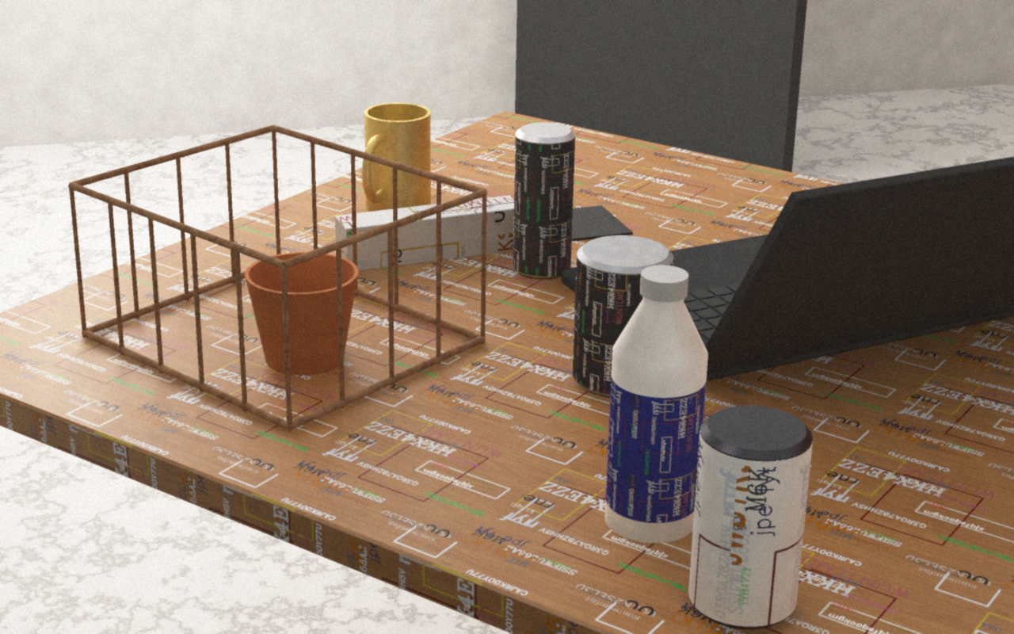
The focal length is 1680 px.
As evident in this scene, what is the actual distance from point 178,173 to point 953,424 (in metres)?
0.662

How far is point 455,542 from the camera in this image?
3.602ft

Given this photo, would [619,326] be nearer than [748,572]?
No

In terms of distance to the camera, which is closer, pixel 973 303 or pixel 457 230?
pixel 973 303

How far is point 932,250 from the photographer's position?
1.300m

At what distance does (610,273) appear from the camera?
1.253 meters

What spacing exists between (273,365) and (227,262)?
0.788 ft

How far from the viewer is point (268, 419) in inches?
49.10

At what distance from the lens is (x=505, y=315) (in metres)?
1.442

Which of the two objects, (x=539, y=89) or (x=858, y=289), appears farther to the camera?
(x=539, y=89)

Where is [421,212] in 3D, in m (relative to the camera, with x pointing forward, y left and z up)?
(1.282, 0.065, 0.080)

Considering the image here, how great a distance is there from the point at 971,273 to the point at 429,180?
0.559m

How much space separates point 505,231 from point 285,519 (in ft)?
1.648

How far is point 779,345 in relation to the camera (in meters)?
1.331

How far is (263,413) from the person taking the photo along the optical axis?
1.250m

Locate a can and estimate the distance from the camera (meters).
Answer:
(543,200), 1.482 meters

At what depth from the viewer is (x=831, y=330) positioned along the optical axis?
1345mm

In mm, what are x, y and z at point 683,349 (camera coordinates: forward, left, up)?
(1056, -111, -20)
